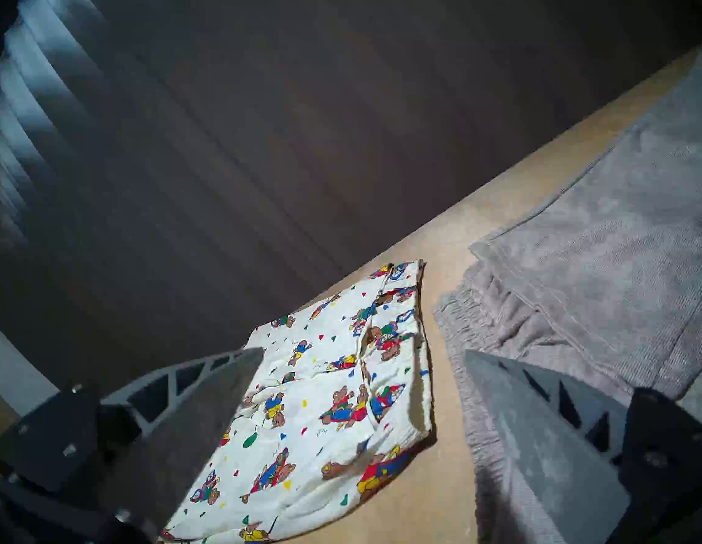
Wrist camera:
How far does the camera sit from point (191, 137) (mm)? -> The distance between the lens and point (191, 137) is 992 mm.
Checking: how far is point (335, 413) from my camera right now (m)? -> Point (335, 413) is at a depth of 0.292 m.
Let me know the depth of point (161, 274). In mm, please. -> Point (161, 274) is at a depth of 1351 mm.
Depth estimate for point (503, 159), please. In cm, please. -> Point (503, 159) lies at roughly 84.7 cm from the camera.
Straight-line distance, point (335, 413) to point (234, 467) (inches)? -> The actual distance between point (335, 413) and point (234, 467) is close to 7.3 in.
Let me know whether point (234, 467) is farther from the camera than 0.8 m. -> Nope.
